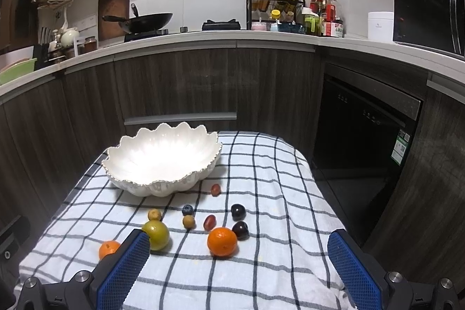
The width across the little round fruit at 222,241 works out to 44mm.
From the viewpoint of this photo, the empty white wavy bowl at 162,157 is 555mm away.
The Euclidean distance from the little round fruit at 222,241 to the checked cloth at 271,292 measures 100mm.
